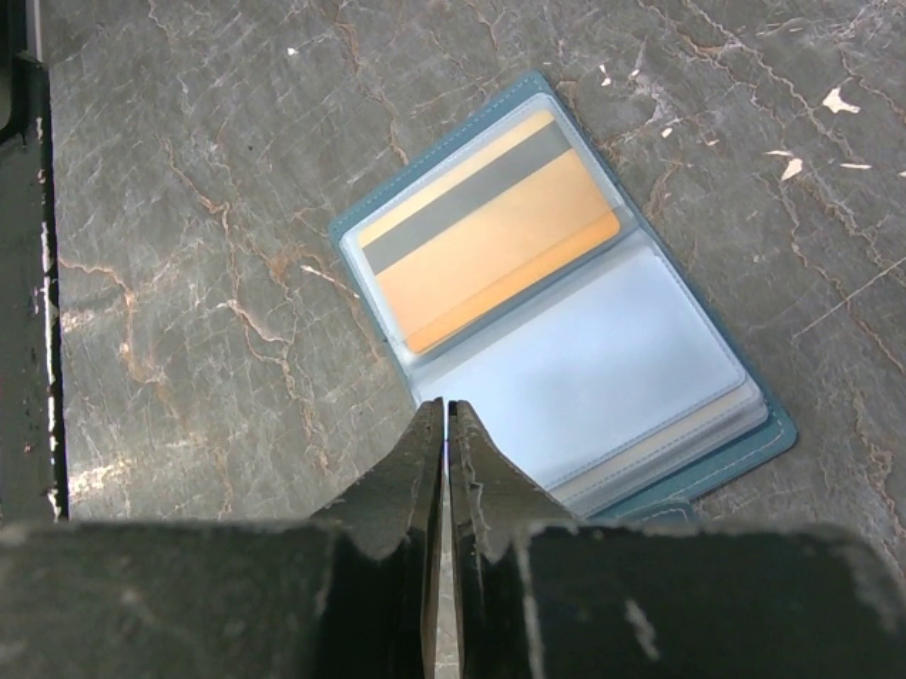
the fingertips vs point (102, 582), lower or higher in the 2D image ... higher
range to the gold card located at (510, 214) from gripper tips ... 3.7 inches
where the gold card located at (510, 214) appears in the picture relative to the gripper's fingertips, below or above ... above
